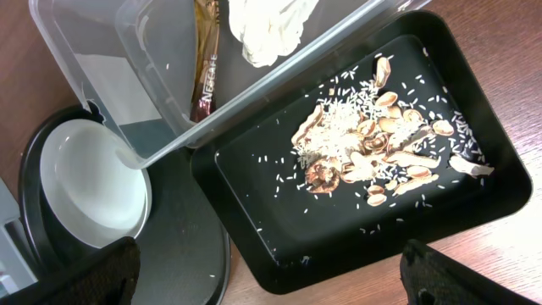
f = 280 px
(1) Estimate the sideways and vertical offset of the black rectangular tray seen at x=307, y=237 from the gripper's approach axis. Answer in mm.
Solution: 45 mm right, 155 mm down
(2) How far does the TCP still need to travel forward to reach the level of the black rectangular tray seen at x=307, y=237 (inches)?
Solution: 7.1 in
